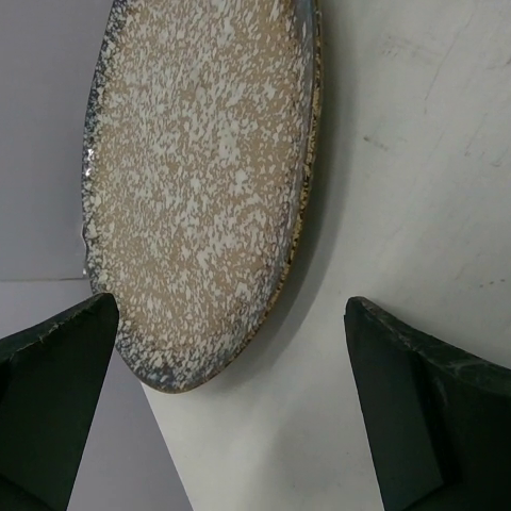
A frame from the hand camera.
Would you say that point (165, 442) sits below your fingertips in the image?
yes
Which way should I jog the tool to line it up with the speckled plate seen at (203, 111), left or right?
left
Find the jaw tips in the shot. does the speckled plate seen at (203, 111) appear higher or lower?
higher
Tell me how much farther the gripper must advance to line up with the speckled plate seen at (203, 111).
12.6 cm
